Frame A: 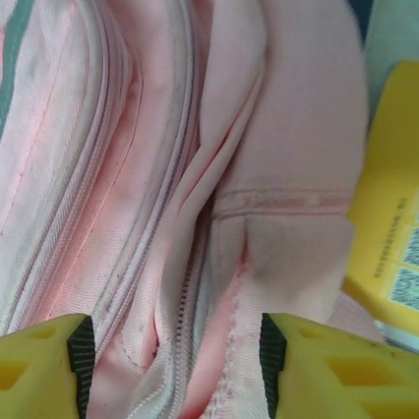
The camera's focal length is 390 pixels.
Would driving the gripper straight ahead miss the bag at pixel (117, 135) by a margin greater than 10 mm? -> yes
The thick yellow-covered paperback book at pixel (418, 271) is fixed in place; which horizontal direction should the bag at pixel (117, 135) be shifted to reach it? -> right
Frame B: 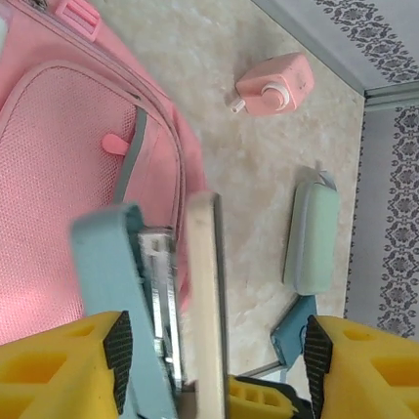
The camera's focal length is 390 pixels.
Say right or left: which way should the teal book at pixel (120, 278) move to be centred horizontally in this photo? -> right
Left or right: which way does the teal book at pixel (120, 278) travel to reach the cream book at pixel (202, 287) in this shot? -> right
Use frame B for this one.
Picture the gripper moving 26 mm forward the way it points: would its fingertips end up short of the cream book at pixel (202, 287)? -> yes
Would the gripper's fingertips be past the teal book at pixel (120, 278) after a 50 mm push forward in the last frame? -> no
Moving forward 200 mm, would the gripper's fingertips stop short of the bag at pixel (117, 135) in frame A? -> no
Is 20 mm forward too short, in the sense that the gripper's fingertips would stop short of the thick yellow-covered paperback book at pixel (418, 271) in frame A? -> yes
